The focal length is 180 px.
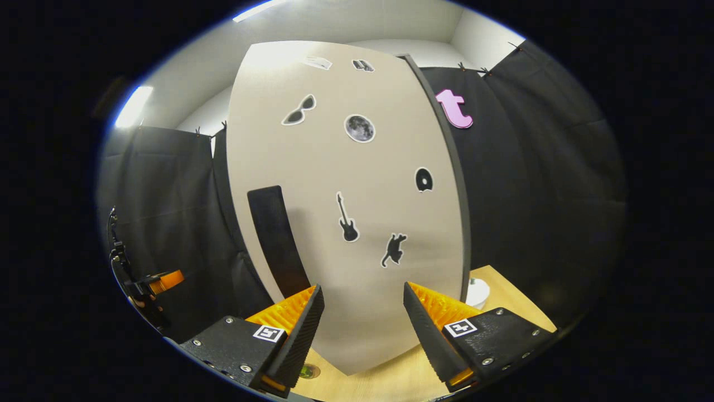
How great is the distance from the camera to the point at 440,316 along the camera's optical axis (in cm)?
8.2

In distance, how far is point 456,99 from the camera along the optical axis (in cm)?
73.3

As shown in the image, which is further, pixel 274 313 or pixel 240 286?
pixel 240 286

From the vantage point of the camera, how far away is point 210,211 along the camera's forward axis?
62.5cm

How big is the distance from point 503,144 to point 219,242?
5.067ft

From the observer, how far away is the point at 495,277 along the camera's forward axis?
23.93 inches

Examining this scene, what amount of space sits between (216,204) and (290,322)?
0.884 m

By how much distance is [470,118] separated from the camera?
742 millimetres

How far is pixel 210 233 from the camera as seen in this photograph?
1.934ft

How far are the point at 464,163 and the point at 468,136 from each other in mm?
180

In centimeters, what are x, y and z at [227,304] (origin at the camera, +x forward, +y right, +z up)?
(49.7, -56.1, -47.8)

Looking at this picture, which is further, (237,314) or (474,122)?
(474,122)

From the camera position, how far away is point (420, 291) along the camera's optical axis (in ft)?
0.397

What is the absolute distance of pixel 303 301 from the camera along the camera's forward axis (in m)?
0.113

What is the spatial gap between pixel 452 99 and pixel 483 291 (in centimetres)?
105.2

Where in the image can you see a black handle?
[276,240]

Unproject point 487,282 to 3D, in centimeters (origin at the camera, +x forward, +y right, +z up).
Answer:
(60.8, 61.0, -41.0)

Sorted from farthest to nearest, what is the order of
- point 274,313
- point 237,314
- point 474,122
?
point 474,122 → point 237,314 → point 274,313
